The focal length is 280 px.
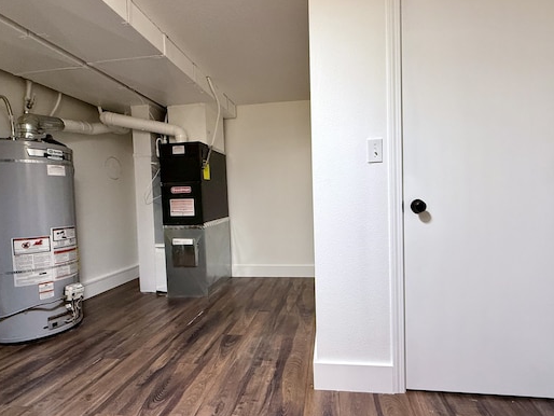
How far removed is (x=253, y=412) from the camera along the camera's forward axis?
1.26 m

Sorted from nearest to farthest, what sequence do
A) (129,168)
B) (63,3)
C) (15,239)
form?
(63,3) → (15,239) → (129,168)

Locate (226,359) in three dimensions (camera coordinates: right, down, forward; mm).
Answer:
(-301, 927, 1710)

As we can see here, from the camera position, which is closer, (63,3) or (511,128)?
(511,128)

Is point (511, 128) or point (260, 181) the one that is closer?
point (511, 128)

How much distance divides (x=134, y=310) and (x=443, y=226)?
2.62m

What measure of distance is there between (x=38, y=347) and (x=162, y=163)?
1760 millimetres

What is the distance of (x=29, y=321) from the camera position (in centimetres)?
205

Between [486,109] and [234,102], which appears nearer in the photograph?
[486,109]

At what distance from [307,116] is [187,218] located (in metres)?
1.91

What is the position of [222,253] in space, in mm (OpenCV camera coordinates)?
(-652, 561, 3427)

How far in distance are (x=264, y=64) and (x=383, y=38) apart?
1.46 meters

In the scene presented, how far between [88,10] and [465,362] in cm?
265

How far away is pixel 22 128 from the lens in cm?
213

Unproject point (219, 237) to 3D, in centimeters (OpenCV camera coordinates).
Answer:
(-67, 35, 333)

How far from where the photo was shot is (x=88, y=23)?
168cm

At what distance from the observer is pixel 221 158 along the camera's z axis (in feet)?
11.5

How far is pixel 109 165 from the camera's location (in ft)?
11.1

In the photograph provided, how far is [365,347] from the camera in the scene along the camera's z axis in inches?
53.7

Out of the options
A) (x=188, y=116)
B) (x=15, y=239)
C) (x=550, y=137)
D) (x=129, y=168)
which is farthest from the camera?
(x=129, y=168)

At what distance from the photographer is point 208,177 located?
3064mm

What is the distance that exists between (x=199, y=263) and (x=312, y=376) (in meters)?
1.79

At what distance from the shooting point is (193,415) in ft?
4.14
